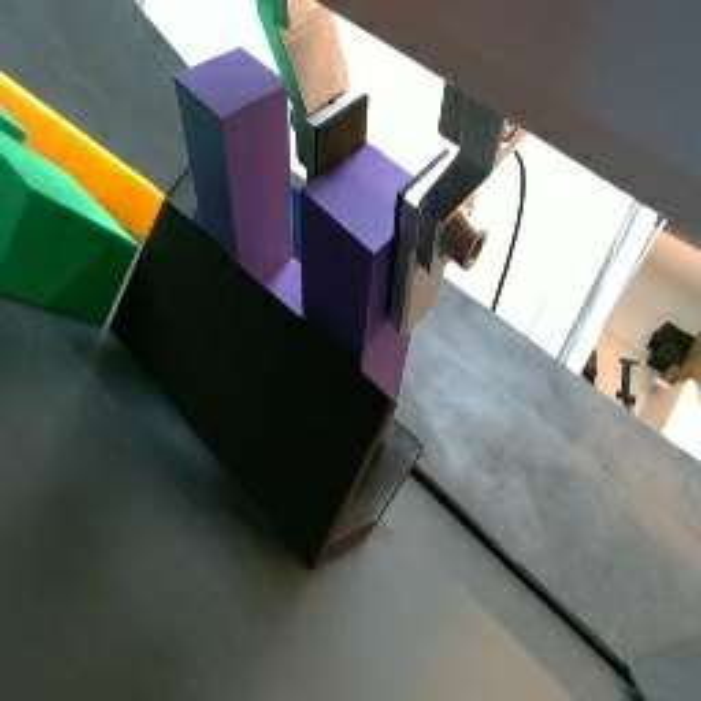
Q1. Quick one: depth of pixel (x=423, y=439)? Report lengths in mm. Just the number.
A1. 372

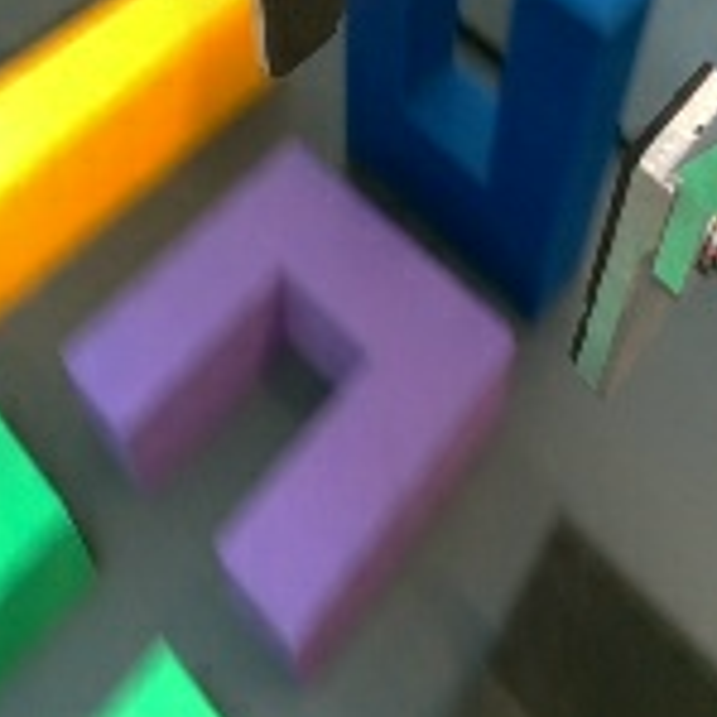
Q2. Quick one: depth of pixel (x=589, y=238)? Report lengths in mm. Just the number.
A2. 294

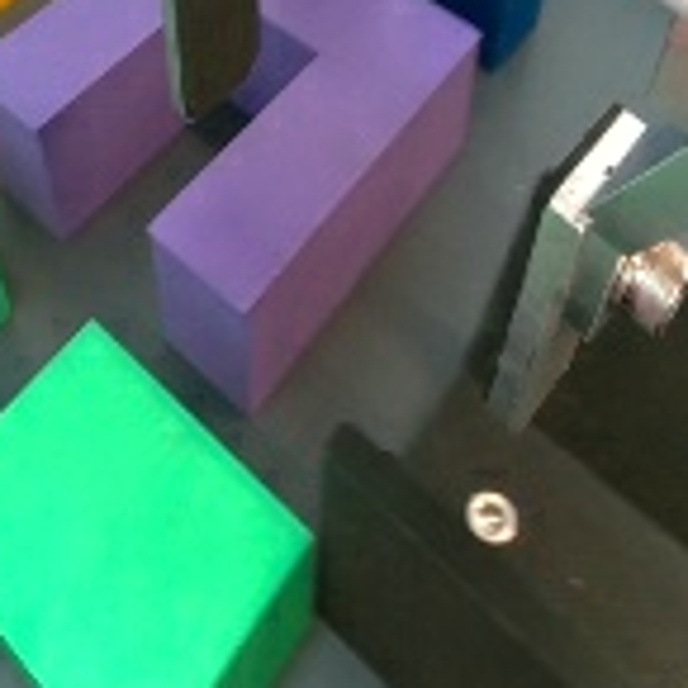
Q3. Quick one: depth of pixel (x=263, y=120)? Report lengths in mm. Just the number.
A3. 187

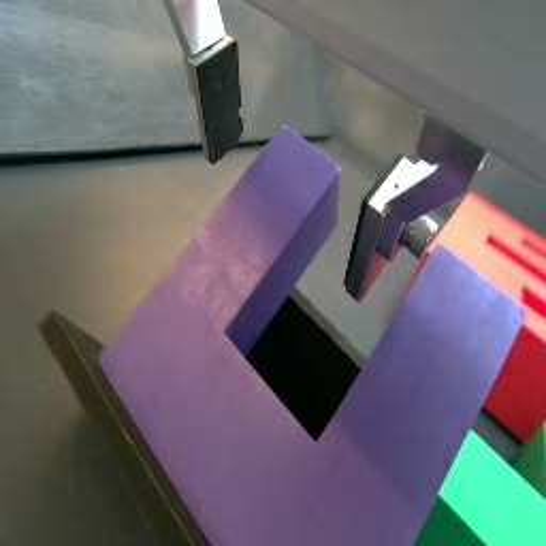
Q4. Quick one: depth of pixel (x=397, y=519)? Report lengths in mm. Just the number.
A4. 86

